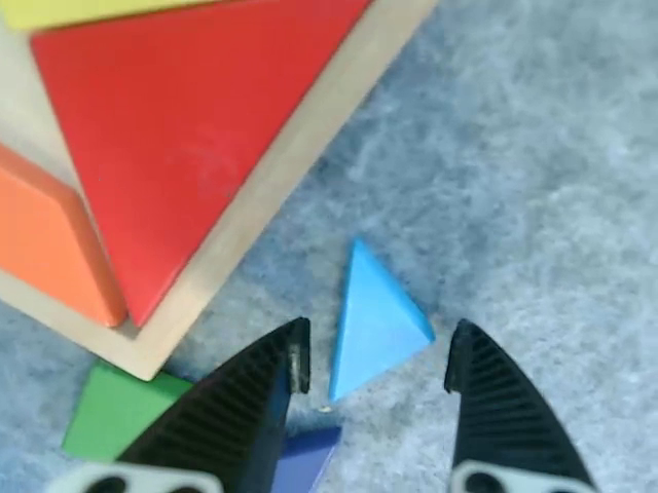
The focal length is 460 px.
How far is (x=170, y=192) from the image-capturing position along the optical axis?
0.101m

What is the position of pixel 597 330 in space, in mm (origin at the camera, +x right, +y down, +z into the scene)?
(68, 22, 124)

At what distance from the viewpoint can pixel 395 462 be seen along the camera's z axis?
5.74 inches

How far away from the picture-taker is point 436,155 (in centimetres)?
10.6

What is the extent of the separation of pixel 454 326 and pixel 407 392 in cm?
2.6

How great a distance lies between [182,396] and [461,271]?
71 mm

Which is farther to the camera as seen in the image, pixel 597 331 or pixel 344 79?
pixel 597 331

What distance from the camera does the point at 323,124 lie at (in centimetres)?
9.5

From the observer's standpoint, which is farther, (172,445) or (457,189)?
(457,189)

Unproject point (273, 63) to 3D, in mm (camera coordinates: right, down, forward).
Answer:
(-13, -36, 90)

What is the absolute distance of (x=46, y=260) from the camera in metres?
0.109

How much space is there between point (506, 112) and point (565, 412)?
0.089m

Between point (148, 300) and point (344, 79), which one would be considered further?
point (148, 300)

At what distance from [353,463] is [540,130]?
0.365 feet

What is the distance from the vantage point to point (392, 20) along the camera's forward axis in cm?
8.7

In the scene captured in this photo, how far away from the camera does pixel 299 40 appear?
3.48 inches

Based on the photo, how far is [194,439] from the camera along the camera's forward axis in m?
0.082

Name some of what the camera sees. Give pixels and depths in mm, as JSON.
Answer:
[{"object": "blue triangle", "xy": [372, 327], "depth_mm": 118}]
